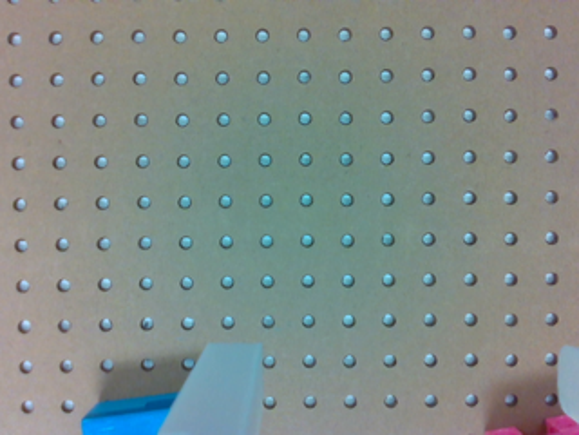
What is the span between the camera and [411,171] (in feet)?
1.137

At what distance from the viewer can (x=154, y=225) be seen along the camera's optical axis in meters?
0.348

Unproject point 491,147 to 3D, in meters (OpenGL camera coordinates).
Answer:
(0.124, 0.043, -0.346)

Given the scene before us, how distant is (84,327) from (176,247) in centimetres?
7.6

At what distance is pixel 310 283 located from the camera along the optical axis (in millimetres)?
350

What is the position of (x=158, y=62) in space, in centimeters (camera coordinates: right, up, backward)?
(-8.2, 9.5, -34.4)

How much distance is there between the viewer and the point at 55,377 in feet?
1.151

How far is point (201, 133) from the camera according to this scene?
0.346m

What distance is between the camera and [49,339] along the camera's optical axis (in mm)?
350

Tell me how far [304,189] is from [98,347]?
16.3 cm

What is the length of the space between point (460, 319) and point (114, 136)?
0.800ft

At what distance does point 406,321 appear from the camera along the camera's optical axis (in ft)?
1.149

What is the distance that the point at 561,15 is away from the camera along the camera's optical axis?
344 millimetres

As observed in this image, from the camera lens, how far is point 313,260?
1.144 ft

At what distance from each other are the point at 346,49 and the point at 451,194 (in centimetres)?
11.1

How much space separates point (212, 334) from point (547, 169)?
233mm

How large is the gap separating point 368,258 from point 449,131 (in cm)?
9.3

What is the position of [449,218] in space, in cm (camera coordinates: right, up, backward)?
(9.9, -0.1, -34.8)
